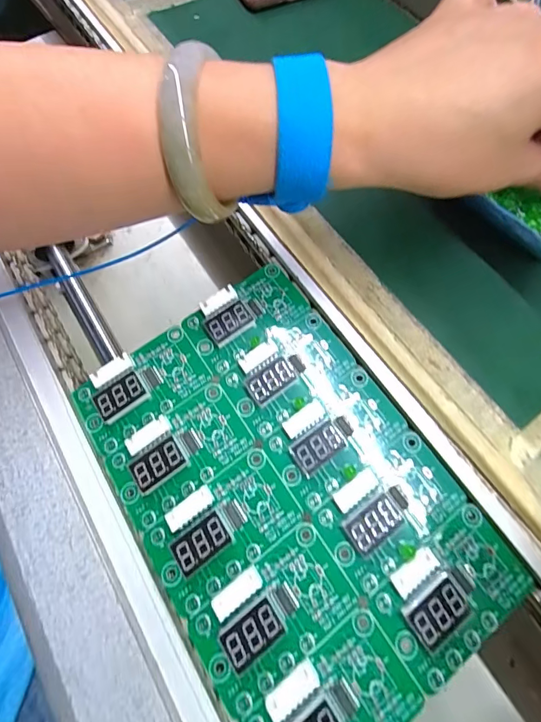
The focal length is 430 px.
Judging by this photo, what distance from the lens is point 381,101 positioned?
13.5cm

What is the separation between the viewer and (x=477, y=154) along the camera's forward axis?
5.73 inches

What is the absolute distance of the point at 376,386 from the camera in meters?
0.22

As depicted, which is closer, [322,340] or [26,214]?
[26,214]

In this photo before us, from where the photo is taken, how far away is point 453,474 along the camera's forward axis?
208 mm

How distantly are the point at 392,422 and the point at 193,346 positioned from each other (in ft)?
0.34

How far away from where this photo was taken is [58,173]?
149mm

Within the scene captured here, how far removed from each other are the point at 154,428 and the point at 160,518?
0.04 metres

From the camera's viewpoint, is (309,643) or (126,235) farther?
(126,235)

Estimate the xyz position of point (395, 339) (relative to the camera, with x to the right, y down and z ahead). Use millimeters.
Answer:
(60, -13, 210)

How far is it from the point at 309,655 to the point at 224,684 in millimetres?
34

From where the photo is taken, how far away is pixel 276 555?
0.666ft

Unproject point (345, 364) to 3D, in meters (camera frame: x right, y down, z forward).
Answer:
(0.038, -0.002, 0.222)

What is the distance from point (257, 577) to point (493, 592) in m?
0.10

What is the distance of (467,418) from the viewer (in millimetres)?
200

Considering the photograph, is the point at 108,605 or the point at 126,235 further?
the point at 126,235

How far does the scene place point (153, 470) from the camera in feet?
0.67

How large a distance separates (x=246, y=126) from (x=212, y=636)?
0.640 ft

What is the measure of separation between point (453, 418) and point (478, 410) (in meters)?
0.01

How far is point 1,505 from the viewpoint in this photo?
198 millimetres

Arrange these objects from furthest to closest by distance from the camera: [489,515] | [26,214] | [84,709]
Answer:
1. [489,515]
2. [84,709]
3. [26,214]

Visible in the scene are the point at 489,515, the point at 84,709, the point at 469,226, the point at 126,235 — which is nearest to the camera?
the point at 84,709

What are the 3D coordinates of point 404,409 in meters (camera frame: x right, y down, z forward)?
(0.064, 0.019, 0.215)
